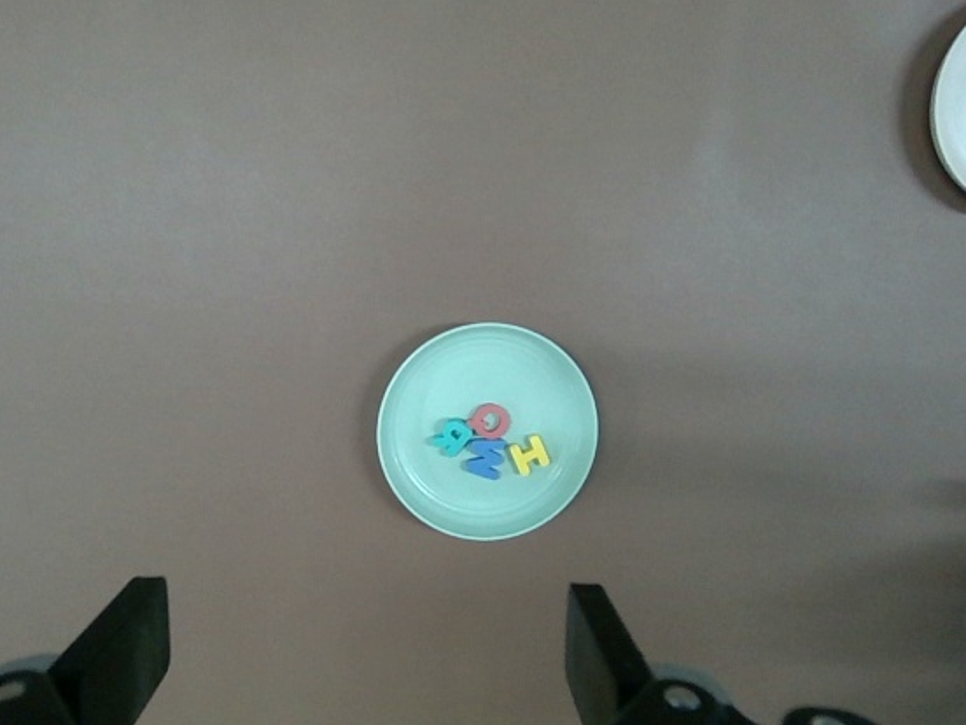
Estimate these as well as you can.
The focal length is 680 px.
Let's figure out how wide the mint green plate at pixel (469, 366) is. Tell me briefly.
19.8 cm, roughly.

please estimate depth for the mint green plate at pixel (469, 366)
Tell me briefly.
62.1 cm from the camera.

